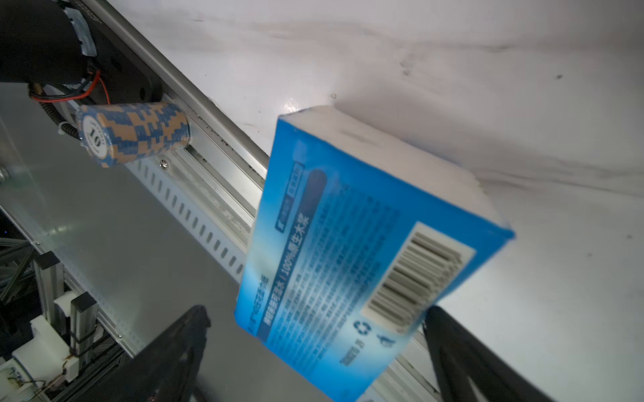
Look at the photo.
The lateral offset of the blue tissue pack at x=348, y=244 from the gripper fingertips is 0.013 m to the right.
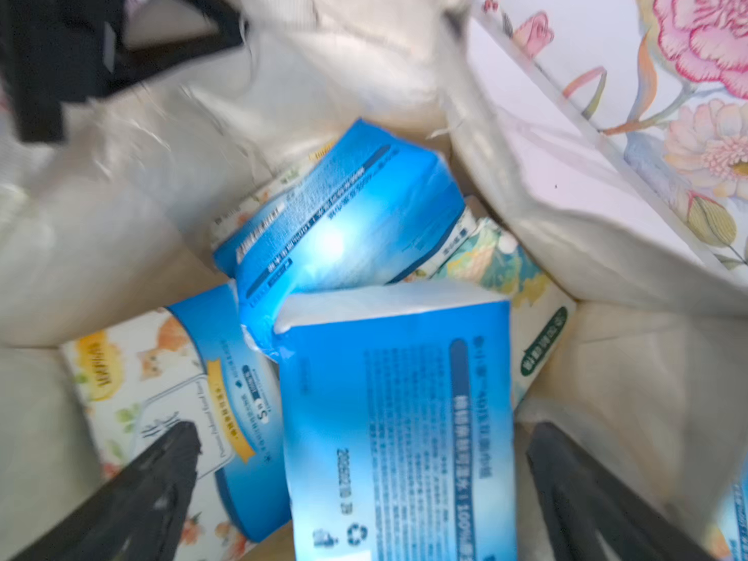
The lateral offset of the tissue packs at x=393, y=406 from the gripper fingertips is 0.010 m to the right.
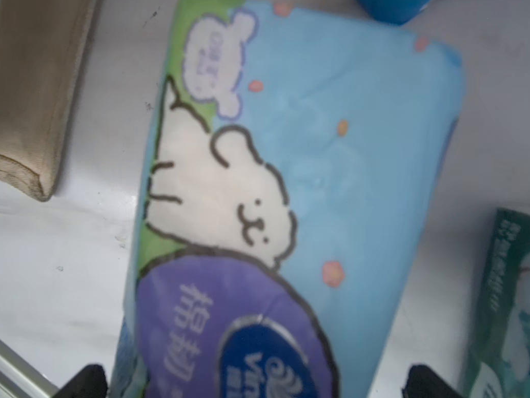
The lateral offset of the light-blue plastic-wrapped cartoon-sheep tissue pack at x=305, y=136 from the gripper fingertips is 0.009 m to the right.
